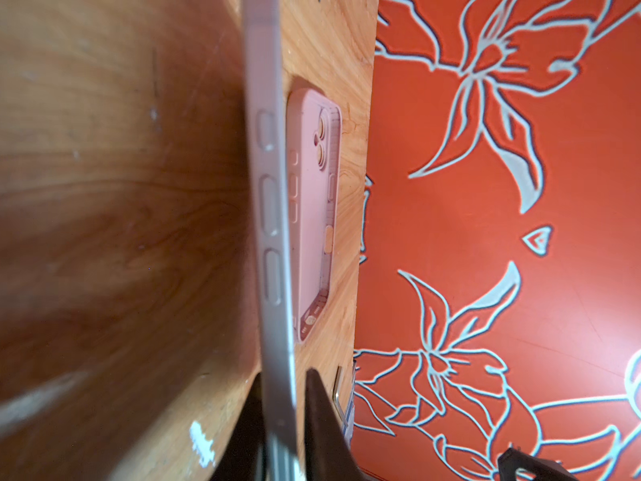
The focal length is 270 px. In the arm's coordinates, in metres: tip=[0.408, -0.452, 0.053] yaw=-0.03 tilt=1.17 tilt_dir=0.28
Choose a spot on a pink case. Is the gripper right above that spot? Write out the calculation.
Pink case: pixel (312, 174)
Going straight down, the gripper lands at: (209, 364)
Error right in the picture ~ 0.100 m
Error up in the picture ~ 0.069 m
Picture right, in the arm's axes = (cos(yaw), sin(yaw)) = (cos(-0.03), sin(-0.03)) = (1.000, -0.030)
Picture up, in the arm's axes = (-sin(yaw), cos(yaw)) = (0.030, 1.000)
Move = error right * picture right + error up * picture up = 0.100 * (1.000, -0.030) + 0.069 * (0.030, 1.000) = (0.102, 0.066) m
Goal = tip + move = (0.408, -0.452) + (0.102, 0.066) = (0.510, -0.386) m
Distance to move = sqrt(0.102**2 + 0.066**2) = 0.121 m
Lined up (within 0.02 m)? 0.121 >= 0.02, so no
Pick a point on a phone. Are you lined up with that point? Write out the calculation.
Phone: pixel (280, 331)
Going straight down, the gripper lands at: (209, 364)
Error right in the picture ~ -0.024 m, after correcting for the viewing angle (in raw pixels, the point is right of the landing spot)
Error up in the picture ~ 0.034 m
Picture right, in the arm's axes = (cos(yaw), sin(yaw)) = (cos(-0.03), sin(-0.03)) = (1.000, -0.030)
Picture up, in the arm's axes = (-sin(yaw), cos(yaw)) = (0.030, 1.000)
Move = error right * picture right + error up * picture up = -0.024 * (1.000, -0.030) + 0.034 * (0.030, 1.000) = (-0.023, 0.035) m
Goal = tip + move = (0.408, -0.452) + (-0.023, 0.035) = (0.385, -0.417) m
Distance to move = sqrt((-0.023)**2 + 0.035**2) = 0.042 m
Lined up (within 0.02 m)? 0.042 >= 0.02, so no
